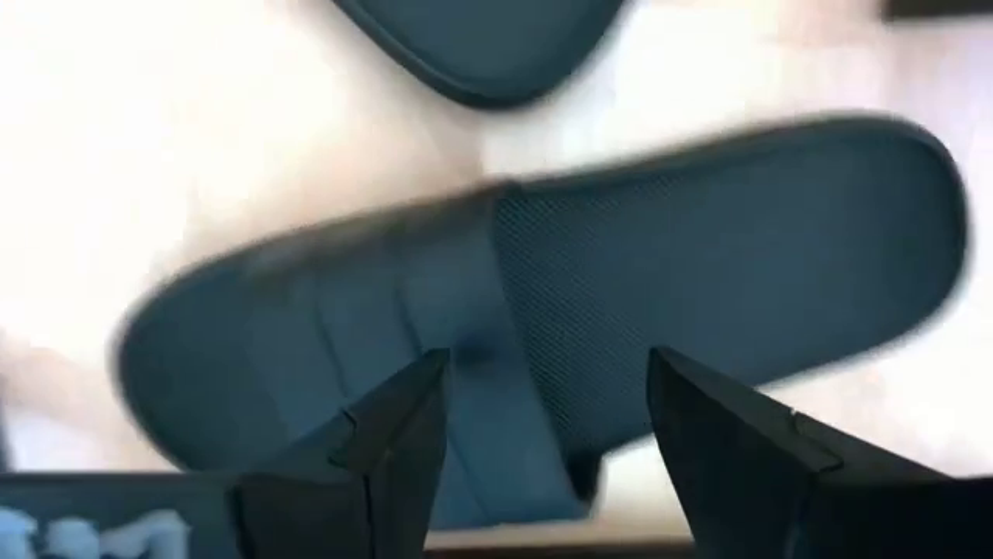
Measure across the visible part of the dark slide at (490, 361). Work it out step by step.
Actual span ≈ 29.3 cm
Edges: (149, 433), (960, 262)
Span in pixels = sqrt((960 - 149)^2 + (433 - 262)^2) = 829 px
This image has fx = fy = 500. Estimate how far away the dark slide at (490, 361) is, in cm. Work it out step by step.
Depth = focal length * actual span / span in pixels = 500 * 29.3 / 829 = 17.7 cm
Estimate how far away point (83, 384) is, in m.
0.200
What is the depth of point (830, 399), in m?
0.204
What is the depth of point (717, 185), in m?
0.164
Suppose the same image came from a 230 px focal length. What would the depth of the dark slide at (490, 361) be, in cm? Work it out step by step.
Depth = focal length * actual span / span in pixels = 230 * 29.3 / 829 = 8.1 cm
